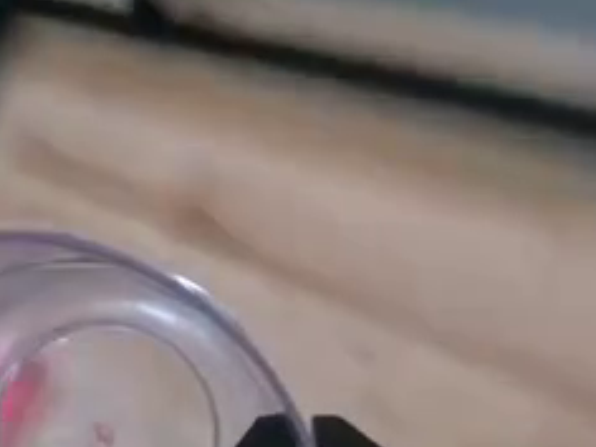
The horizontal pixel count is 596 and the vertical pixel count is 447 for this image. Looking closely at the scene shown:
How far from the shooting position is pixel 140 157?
0.45 m

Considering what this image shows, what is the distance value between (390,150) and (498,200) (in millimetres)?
59

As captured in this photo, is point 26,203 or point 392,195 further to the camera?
point 26,203

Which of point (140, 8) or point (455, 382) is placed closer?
point (455, 382)

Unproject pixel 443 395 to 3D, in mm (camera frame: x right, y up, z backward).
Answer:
(57, -69, -330)

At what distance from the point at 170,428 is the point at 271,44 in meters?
0.34

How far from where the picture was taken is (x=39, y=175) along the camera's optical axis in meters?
0.48

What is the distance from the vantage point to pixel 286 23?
43.8 cm

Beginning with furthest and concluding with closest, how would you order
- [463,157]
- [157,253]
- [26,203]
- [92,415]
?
[26,203] → [157,253] → [463,157] → [92,415]

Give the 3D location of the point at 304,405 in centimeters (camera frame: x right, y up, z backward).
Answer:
(0.2, -7.9, -35.2)

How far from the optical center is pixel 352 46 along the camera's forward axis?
1.362 ft

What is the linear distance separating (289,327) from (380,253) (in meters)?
0.05

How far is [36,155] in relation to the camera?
19.32 inches

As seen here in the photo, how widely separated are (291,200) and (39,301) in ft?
0.89

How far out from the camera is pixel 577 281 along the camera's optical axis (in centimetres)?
32.9

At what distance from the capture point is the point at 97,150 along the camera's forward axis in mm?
471

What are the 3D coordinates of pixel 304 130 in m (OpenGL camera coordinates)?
(0.002, 0.045, -0.415)

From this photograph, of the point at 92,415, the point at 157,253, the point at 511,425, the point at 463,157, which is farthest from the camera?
the point at 157,253

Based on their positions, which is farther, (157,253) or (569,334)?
(157,253)

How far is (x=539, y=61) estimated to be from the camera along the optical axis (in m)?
0.36

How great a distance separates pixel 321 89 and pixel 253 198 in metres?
0.06

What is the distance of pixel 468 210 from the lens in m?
0.36

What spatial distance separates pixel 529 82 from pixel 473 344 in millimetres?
117
